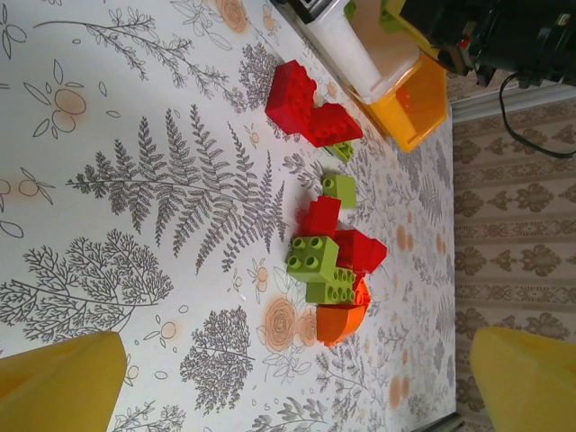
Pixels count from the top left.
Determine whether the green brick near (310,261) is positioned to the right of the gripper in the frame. yes
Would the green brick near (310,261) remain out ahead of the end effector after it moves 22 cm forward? no
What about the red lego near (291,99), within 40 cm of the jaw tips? yes
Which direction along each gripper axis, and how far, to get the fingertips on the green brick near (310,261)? 1.3 cm right, 7.6 cm down, 15.8 cm forward
